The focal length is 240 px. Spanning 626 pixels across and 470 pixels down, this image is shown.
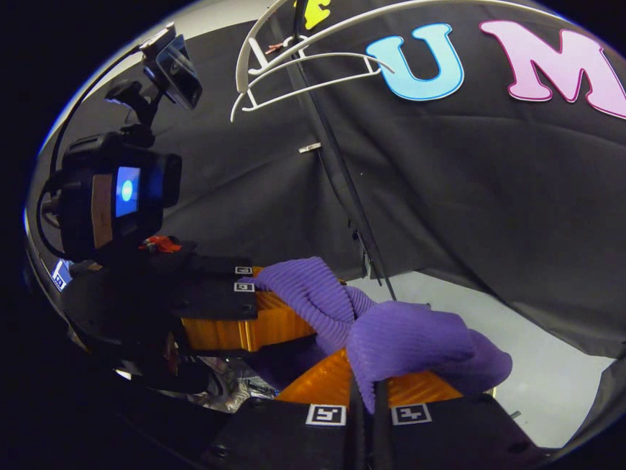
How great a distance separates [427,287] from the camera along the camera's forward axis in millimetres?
941

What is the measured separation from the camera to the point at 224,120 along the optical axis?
0.937 meters

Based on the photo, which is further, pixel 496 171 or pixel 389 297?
pixel 389 297

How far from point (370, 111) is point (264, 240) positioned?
0.913 m

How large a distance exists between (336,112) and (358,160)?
256mm

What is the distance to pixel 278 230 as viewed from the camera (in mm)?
1258

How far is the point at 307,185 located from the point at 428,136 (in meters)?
0.647

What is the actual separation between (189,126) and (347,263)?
4.167 ft

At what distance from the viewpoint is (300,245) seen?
51.75 inches

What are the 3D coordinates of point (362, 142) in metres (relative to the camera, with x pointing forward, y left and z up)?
(0.822, -0.178, 0.416)

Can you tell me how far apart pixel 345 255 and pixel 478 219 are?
80.8 cm

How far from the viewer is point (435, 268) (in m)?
0.947

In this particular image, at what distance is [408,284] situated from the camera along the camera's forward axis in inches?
40.76

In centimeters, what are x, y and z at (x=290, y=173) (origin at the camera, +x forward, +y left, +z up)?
(106.0, 11.9, 33.1)

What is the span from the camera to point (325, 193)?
1089 millimetres

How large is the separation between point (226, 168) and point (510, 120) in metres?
1.158

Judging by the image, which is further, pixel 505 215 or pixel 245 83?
pixel 505 215

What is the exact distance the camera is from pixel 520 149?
32.7cm

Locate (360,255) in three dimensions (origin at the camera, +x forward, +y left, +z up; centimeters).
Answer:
(124.8, -26.1, -13.2)

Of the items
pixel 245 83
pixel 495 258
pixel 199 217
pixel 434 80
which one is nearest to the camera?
pixel 245 83

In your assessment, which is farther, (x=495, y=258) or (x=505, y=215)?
(x=495, y=258)

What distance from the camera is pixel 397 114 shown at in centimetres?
58.9

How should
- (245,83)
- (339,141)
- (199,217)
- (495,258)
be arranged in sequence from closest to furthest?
1. (245,83)
2. (495,258)
3. (339,141)
4. (199,217)
